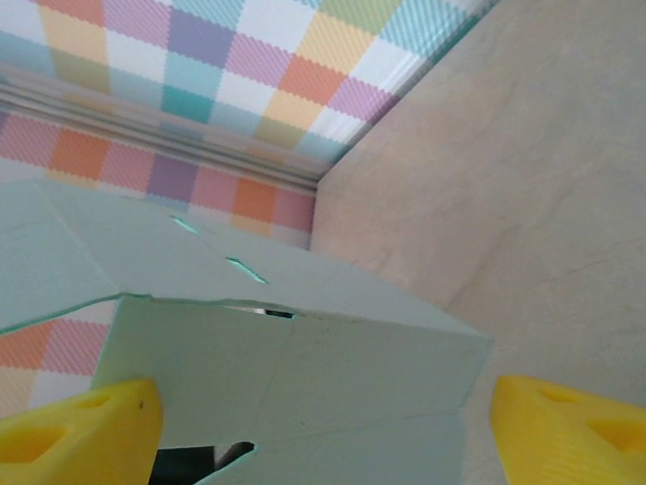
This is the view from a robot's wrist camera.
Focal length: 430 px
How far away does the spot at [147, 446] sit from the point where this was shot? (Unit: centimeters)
~8.8 cm
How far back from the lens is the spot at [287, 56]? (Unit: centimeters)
~62.2 cm
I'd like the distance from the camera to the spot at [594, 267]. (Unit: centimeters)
~29.3 cm
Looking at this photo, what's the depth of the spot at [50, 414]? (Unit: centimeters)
~7.4 cm
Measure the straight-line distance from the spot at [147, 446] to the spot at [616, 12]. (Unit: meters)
~0.411 m
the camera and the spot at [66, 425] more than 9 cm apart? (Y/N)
N
